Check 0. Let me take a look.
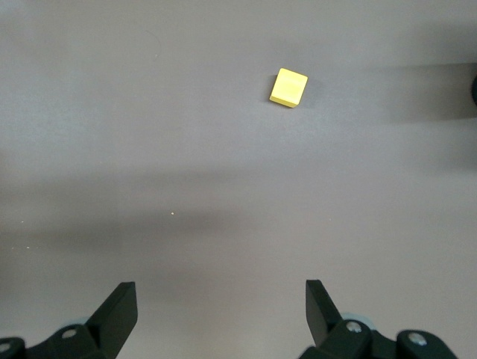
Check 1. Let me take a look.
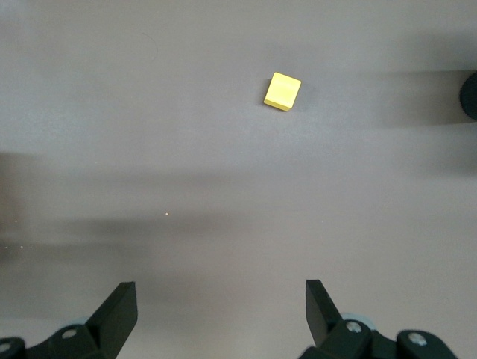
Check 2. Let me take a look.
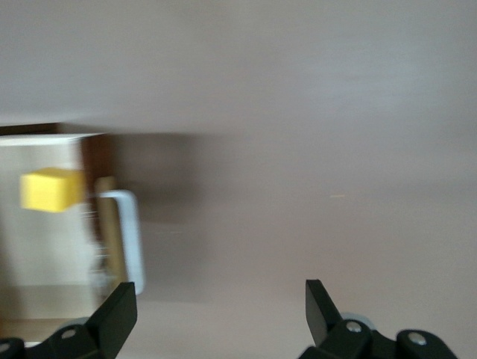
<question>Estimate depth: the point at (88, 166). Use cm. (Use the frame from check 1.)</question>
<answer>57.9 cm from the camera.</answer>
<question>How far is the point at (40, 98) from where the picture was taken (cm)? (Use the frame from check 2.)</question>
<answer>Close to 52.7 cm.</answer>
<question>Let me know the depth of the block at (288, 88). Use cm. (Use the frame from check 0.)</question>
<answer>49.7 cm or so.</answer>
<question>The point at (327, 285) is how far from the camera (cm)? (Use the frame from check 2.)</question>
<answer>The camera is 57.3 cm from the point at (327, 285).</answer>
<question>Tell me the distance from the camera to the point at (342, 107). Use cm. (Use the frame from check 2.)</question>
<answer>It's about 49.0 cm away.</answer>
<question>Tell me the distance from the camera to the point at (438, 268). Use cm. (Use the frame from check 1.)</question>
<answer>Looks like 58.9 cm.</answer>
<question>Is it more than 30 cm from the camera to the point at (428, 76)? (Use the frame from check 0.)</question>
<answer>yes</answer>
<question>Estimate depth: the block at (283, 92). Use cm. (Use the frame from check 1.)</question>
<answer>Roughly 50.8 cm.</answer>
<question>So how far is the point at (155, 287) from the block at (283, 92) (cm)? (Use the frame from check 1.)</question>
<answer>Close to 46.9 cm.</answer>
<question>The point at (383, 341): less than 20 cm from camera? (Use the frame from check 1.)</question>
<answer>yes</answer>
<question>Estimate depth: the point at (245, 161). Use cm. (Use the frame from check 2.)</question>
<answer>The depth is 52.9 cm.</answer>
